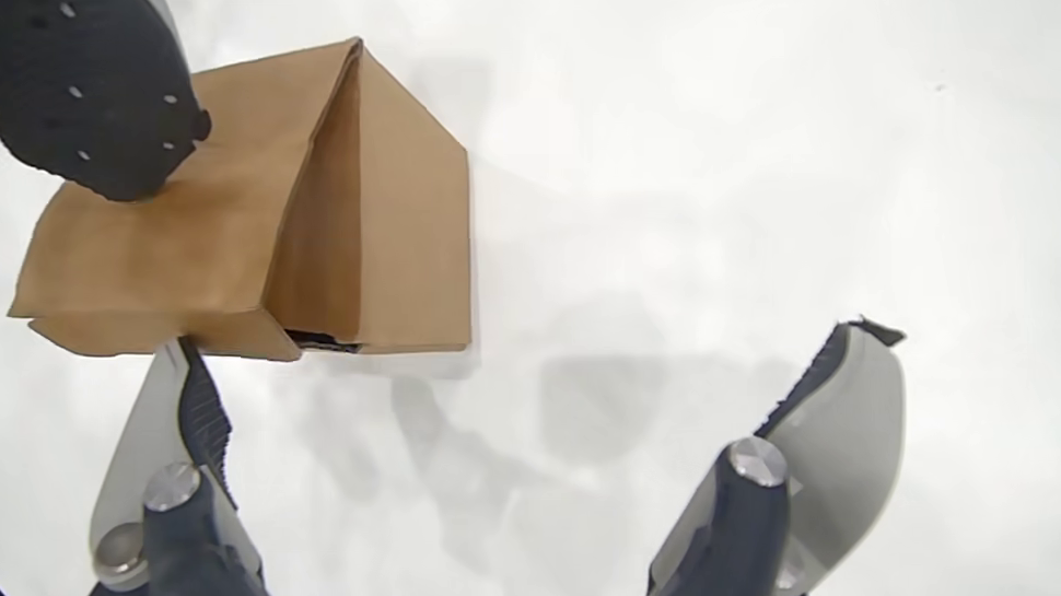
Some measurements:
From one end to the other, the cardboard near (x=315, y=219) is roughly 13.1 cm.
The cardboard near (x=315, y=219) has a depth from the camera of 13.2 cm.
